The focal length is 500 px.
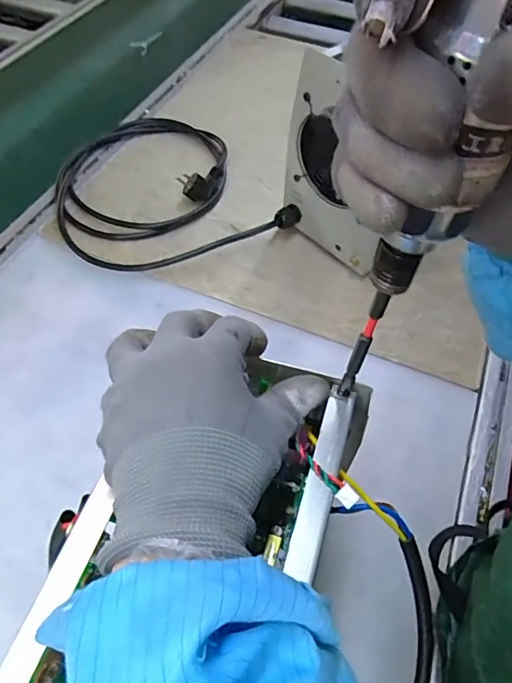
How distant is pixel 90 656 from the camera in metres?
0.141

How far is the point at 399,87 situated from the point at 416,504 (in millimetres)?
457

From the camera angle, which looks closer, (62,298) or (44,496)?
(44,496)

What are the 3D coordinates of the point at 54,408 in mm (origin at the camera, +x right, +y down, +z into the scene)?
(-214, 71, 534)

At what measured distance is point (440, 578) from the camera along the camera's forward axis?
43.4 cm

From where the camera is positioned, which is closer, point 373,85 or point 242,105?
point 373,85

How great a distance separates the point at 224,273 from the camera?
0.659 meters

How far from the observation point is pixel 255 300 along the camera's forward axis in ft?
2.089

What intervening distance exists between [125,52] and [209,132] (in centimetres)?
33.3

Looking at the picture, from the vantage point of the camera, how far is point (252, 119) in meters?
0.869

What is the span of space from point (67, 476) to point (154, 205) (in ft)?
1.325

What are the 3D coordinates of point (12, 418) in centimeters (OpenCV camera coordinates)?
(-25.5, 8.0, 52.7)

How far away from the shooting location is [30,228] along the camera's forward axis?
699 mm

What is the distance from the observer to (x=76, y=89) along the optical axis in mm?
930

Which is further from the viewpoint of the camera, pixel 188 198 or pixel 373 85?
pixel 188 198

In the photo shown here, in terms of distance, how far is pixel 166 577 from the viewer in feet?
0.515

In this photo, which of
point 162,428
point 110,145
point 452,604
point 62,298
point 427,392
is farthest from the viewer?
point 110,145

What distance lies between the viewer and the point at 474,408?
555mm

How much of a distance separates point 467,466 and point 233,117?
667mm

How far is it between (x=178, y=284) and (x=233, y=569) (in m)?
0.515

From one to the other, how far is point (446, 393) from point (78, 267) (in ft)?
1.567

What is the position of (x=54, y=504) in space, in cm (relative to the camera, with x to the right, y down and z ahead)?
(-19.1, 15.5, 47.9)

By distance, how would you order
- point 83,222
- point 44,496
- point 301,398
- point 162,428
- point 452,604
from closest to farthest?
point 162,428 < point 301,398 < point 452,604 < point 44,496 < point 83,222
